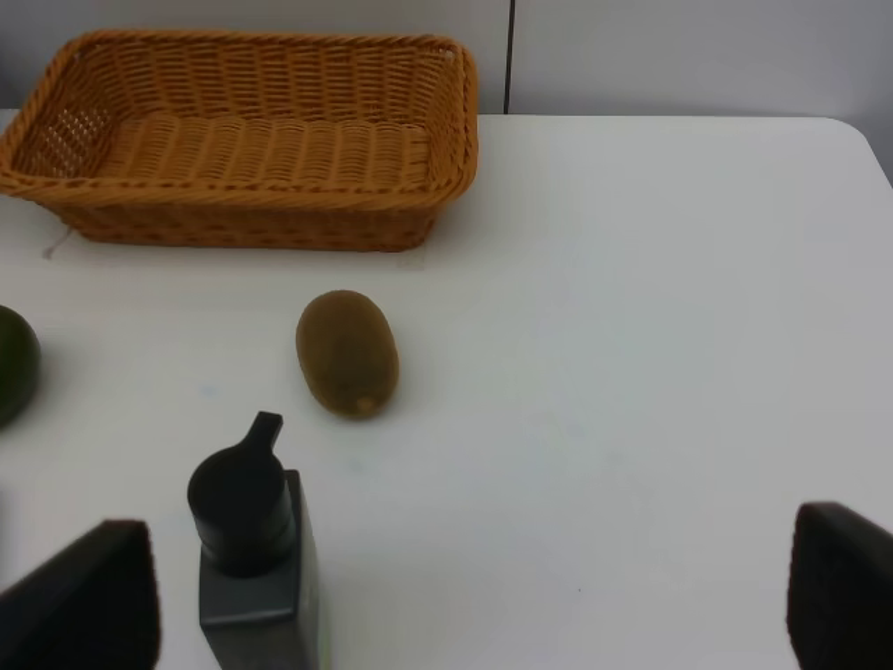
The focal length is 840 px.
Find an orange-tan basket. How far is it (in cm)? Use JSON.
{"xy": [154, 136], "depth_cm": 65.1}
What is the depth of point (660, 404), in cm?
47.1
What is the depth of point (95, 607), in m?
0.101
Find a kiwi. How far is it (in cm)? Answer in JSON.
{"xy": [349, 359], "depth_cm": 44.3}
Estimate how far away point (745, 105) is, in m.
0.677
